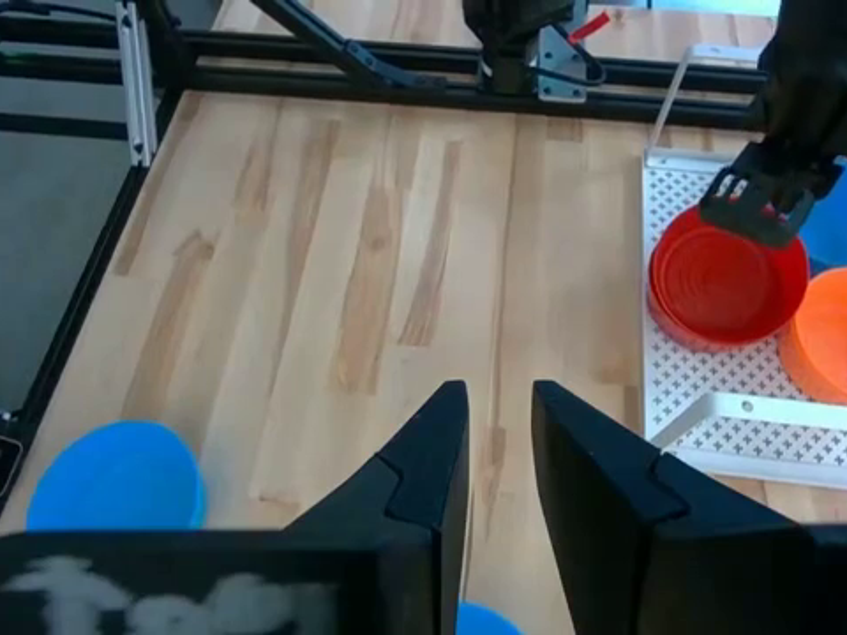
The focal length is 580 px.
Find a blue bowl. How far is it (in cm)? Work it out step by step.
Pixel: (120, 482)
Opposite edges: (43, 476), (200, 476)
Size in the image = 200 − 43 = 157 px
True size ≈ 10.9 cm
Depth = focal length × true size ÷ size in the image = 580 × 10.9 ÷ 157 = 40.3 cm
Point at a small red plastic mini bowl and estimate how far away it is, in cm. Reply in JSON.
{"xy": [729, 283], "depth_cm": 50.8}
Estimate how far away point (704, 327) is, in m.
0.492
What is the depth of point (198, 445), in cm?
46.4
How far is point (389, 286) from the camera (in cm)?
52.8
